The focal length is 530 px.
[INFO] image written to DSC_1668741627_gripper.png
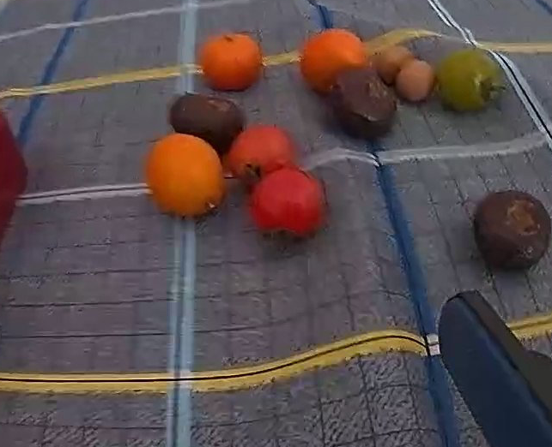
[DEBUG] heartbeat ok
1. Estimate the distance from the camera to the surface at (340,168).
around 10.5 in
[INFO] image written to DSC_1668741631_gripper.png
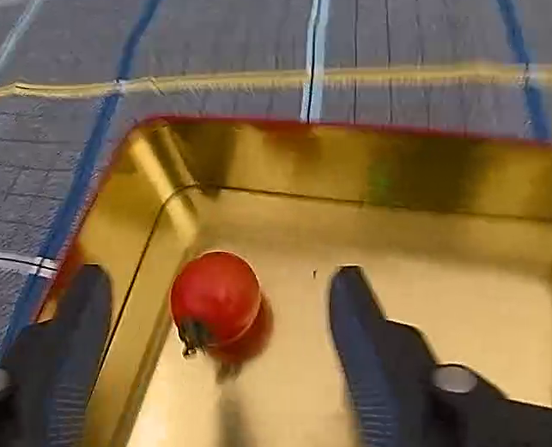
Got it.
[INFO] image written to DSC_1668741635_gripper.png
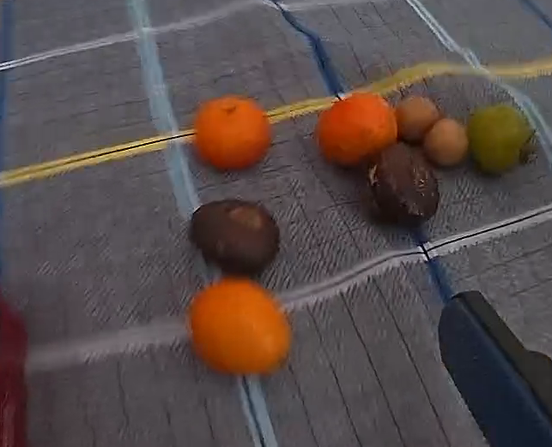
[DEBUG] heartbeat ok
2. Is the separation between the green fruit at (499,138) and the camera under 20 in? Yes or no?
yes
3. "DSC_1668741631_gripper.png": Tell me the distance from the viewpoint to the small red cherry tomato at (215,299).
around 6.6 in
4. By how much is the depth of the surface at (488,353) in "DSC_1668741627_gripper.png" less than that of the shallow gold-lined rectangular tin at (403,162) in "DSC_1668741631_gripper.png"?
3.3 in
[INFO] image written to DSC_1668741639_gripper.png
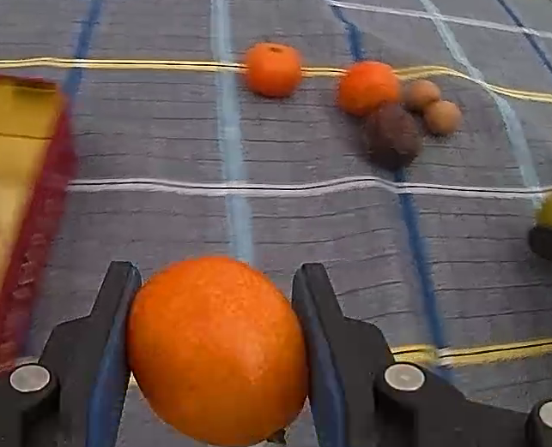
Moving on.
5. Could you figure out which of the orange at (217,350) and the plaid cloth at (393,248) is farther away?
the plaid cloth
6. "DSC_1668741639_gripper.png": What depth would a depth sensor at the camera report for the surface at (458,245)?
around 11.7 in
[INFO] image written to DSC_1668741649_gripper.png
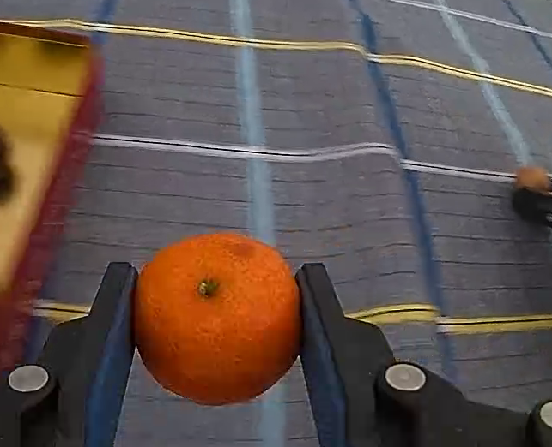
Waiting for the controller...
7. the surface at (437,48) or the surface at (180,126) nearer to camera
the surface at (180,126)
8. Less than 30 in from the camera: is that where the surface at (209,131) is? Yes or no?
yes
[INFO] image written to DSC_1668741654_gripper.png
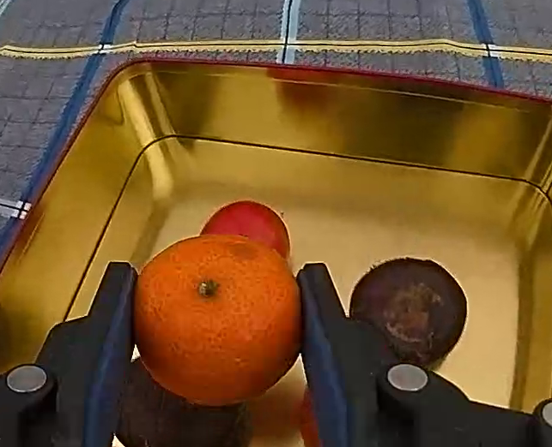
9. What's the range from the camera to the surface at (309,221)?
around 8.0 in
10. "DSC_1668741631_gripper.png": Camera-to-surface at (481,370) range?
around 6.6 in
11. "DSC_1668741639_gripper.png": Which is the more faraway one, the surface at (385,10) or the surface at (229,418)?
the surface at (385,10)
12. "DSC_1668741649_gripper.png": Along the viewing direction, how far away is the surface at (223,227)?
around 10.8 in
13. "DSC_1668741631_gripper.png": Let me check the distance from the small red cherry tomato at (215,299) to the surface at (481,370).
around 3.6 in
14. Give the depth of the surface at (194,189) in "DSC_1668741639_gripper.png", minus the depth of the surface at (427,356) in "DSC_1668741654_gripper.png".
5.6 in
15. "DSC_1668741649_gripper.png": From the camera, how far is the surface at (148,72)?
around 13.1 in
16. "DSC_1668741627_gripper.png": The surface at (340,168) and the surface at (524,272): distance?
around 4.2 in
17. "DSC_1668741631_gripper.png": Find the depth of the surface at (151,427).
around 6.9 in
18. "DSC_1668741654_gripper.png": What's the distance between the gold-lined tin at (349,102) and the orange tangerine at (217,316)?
around 4.4 in
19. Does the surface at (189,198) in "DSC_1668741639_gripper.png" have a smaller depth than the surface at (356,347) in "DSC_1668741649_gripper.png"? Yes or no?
no
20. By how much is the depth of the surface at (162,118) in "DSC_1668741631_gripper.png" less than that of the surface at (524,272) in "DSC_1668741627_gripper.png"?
1.6 in
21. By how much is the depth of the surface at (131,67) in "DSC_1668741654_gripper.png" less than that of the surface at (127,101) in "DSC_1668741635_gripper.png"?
4.7 in
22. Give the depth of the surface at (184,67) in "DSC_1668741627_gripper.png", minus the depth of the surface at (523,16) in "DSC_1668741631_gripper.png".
4.1 in
